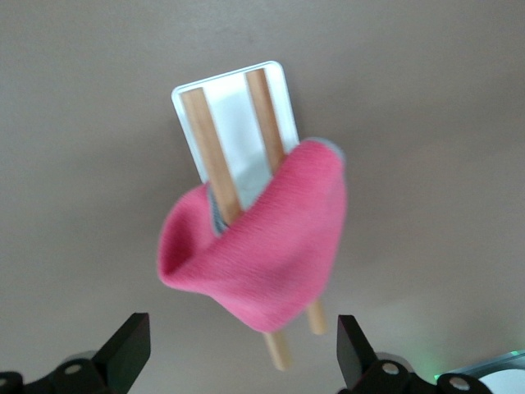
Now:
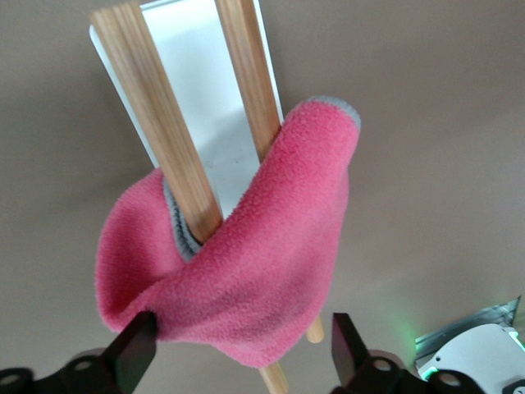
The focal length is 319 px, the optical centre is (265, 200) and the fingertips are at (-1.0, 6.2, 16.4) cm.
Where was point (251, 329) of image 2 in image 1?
[259, 292]
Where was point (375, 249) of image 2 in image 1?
[383, 274]
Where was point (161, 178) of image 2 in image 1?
[206, 187]
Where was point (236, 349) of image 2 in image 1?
[247, 309]
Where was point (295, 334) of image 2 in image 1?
[295, 308]
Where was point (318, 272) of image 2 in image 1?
[313, 264]
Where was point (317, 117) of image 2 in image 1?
[308, 150]
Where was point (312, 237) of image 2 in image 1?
[302, 231]
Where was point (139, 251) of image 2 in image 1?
[187, 237]
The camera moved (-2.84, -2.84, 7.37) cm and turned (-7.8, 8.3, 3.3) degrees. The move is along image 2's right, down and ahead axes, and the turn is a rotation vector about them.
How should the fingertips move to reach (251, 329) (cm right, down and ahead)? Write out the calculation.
Match in image 1: (259, 292)
Lens distortion: small
Without the rotation = (259, 292) rotated by (7.8, -8.3, -3.3) degrees = (217, 249)
Shift in y = 249 - 329 = -80 px
Pixels from centre = 249 - 200 = 49 px
Depth = (focal length · move down - pixels from centre · move ahead) / shift = (319 · (-2.84) - 49 · 7.37) / (-80) = (-905.96 - 361.13) / (-80) = -1267.09 / (-80) = 15.8 cm
Right of the camera = (x - centre x) · depth / focal length = (251 - 265) · 15.8 / 319 = -0.7 cm
Down from the camera = (y - centre y) · depth / focal length = (329 - 200) · 15.8 / 319 = 6.4 cm
Offset = (right, down, depth) - fingertips = (-0.7, 6.4, 15.8) - (-1.0, 6.2, 16.4) = (0.3, 0.2, -0.6) cm
If I closed now, would that point be between the fingertips? yes
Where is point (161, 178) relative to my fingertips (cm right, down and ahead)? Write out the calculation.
Match in image 1: (206, 187)
Lens distortion: small
Without the rotation = (206, 187) rotated by (7.8, -8.3, -3.3) degrees = (153, 147)
Shift in y = 147 - 178 = -31 px
Pixels from centre = 147 - 200 = -53 px
Depth = (focal length · move down - pixels from centre · move ahead) / shift = (319 · (-2.84) - (-53) · 7.37) / (-31) = (-905.96 - (-390.61)) / (-31) = -515.35 / (-31) = 16.6 cm
Right of the camera = (x - centre x) · depth / focal length = (161 - 265) · 16.6 / 319 = -5.4 cm
Down from the camera = (y - centre y) · depth / focal length = (178 - 200) · 16.6 / 319 = -1.1 cm
Offset = (right, down, depth) - fingertips = (-5.4, -1.1, 16.6) - (-1.0, 6.2, 16.4) = (-4.4, -7.3, 0.2) cm
If I closed now, would that point be between the fingertips? no
